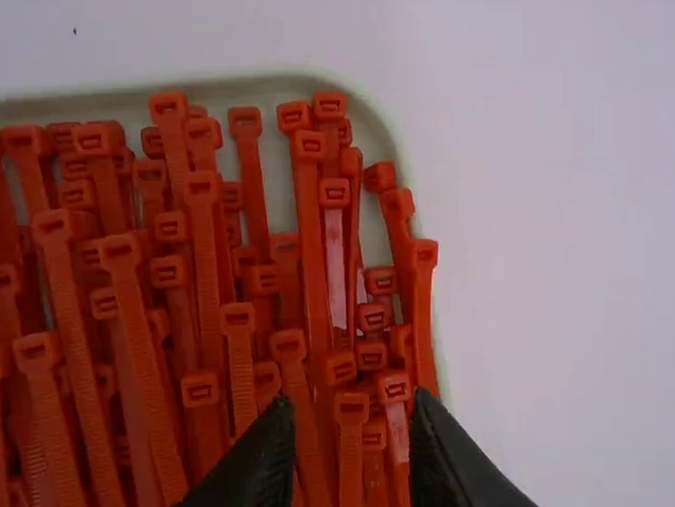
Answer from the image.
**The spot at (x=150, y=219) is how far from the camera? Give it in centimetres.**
Its depth is about 12.0 centimetres.

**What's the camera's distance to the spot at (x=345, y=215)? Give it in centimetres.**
About 13.0 centimetres.

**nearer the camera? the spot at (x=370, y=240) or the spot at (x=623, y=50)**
Going with the spot at (x=370, y=240).

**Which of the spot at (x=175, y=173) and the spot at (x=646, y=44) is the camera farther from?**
The spot at (x=646, y=44) sits farther back.

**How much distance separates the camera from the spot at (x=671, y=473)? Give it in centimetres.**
That's 15.1 centimetres.

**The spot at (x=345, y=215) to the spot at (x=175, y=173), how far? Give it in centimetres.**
roughly 4.9 centimetres

